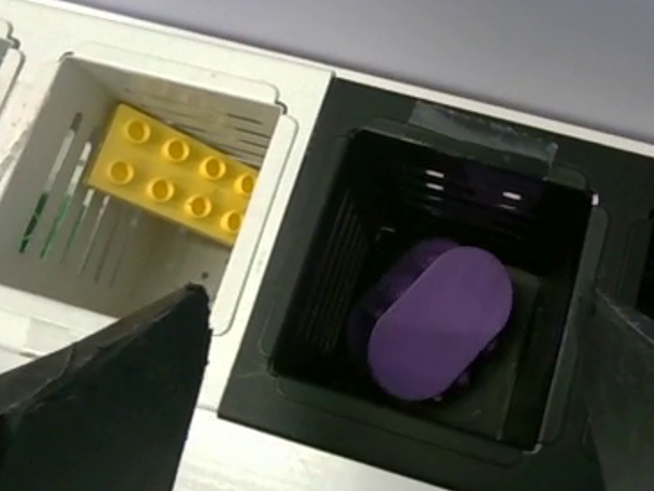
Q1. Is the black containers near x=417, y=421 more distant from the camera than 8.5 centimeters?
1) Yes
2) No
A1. 1)

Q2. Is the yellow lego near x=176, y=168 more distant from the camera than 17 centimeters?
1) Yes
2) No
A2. 1)

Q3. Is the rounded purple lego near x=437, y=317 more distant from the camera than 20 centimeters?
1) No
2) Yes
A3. 2)

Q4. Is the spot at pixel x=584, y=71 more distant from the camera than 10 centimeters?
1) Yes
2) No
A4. 1)

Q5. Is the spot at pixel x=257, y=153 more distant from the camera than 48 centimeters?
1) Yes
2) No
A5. 2)

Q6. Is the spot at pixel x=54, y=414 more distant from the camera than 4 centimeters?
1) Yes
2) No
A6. 1)

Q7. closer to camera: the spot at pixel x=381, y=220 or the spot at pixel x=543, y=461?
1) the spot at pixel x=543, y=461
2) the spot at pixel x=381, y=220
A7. 1)

